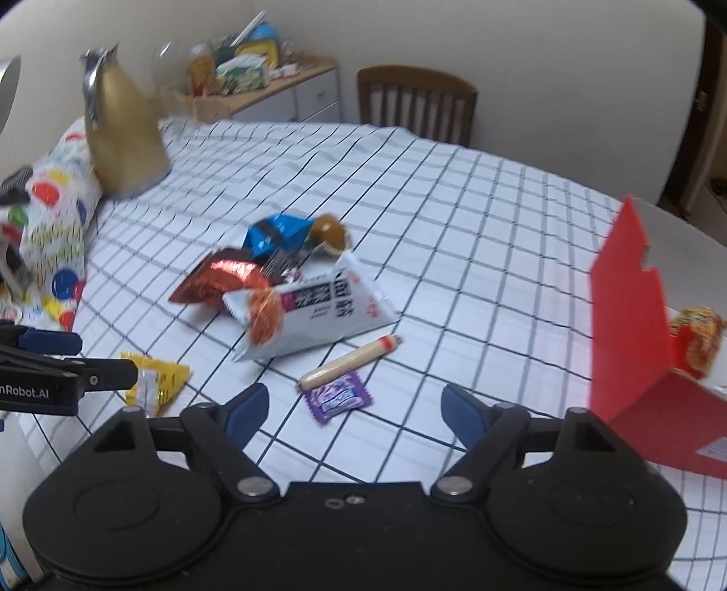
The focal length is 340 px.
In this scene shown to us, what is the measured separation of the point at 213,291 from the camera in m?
0.260

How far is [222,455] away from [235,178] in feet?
1.576

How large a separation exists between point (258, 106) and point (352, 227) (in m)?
0.614

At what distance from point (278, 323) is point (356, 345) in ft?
0.218

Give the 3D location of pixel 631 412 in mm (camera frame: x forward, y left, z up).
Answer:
(153, -172, -64)

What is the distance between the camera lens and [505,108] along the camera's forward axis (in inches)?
35.48

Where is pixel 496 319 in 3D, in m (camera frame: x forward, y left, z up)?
(0.277, -0.121, -0.008)

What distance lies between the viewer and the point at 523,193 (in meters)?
0.410

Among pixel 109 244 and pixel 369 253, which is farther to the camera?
pixel 109 244

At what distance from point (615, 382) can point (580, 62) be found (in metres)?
1.074

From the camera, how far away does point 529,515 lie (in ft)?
0.146

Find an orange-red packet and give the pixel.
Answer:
(698, 336)

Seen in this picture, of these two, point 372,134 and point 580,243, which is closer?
point 580,243

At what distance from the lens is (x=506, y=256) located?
1.077 feet

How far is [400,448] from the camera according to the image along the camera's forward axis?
0.212 meters

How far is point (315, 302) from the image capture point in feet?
0.805

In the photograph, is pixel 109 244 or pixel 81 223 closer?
pixel 81 223

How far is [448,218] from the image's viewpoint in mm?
371
